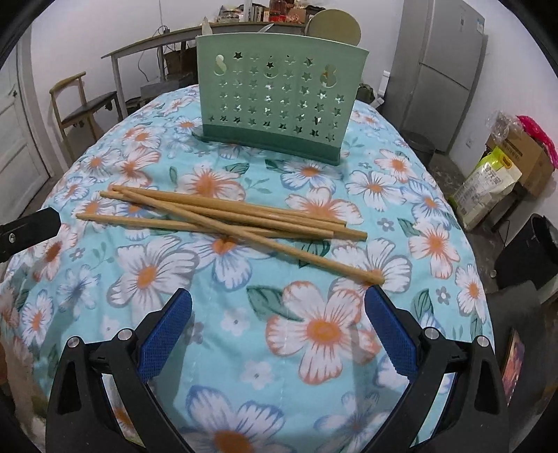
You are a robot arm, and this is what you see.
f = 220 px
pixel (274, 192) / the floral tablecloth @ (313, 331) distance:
12 centimeters
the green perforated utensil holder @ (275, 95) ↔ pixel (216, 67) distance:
8 centimeters
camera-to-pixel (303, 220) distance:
17 centimeters
